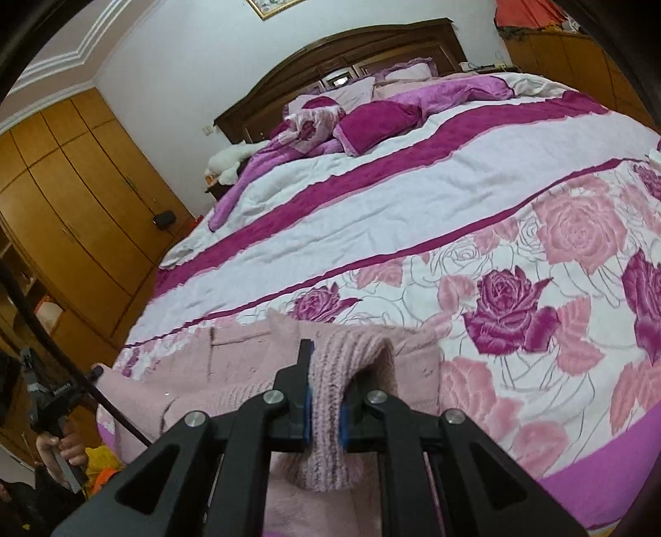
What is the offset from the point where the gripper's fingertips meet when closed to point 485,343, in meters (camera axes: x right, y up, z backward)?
(0.141, -0.016, -0.048)

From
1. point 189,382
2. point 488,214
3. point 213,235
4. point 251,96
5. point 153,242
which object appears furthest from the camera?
point 153,242

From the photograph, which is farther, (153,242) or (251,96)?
(153,242)

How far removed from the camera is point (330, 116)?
2.574 feet

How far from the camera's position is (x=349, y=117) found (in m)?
0.672

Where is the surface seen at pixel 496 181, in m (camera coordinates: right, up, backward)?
(0.255, 0.144, -0.275)

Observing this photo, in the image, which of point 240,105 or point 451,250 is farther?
point 240,105

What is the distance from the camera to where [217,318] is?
438 mm

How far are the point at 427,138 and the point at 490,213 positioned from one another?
1.239 feet

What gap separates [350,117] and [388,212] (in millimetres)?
489

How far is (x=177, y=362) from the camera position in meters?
0.397

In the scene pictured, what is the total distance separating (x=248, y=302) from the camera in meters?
0.419

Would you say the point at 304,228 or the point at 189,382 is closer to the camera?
the point at 189,382

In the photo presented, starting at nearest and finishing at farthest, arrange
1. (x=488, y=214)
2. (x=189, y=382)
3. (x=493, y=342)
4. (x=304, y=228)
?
1. (x=493, y=342)
2. (x=488, y=214)
3. (x=189, y=382)
4. (x=304, y=228)

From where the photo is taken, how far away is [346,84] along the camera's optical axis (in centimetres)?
141.4

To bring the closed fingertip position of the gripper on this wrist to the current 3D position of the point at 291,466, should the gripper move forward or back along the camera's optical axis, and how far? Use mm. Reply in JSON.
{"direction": "back", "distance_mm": 52}

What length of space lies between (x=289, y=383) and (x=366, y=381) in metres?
0.030

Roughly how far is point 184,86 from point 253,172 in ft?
5.966

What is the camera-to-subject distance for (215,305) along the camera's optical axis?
18.64 inches

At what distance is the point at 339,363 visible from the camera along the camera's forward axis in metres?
0.094

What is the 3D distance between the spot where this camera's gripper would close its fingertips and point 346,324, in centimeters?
13.8

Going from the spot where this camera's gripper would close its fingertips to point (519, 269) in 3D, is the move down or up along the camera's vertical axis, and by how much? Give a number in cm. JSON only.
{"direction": "up", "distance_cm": 4.9}

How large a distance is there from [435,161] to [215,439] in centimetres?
50.8

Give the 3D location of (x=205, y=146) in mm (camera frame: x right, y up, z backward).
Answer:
(-1048, 1258, -1953)

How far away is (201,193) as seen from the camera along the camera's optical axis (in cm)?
233.3

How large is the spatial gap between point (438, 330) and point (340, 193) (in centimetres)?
38.7

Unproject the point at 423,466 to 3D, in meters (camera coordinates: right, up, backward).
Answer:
(0.026, -0.047, -0.047)
